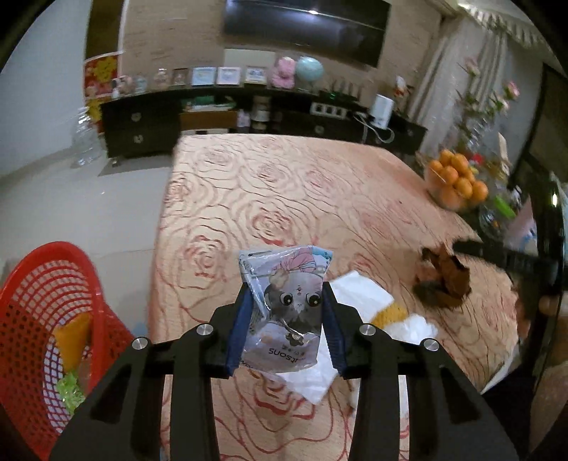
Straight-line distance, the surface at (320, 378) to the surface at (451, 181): 0.500 meters.
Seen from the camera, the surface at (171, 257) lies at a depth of 0.224 meters.
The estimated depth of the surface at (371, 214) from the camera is 0.353 meters.
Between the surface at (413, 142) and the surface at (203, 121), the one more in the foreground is the surface at (203, 121).
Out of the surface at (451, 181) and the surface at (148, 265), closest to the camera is the surface at (451, 181).
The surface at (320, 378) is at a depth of 0.133 meters.
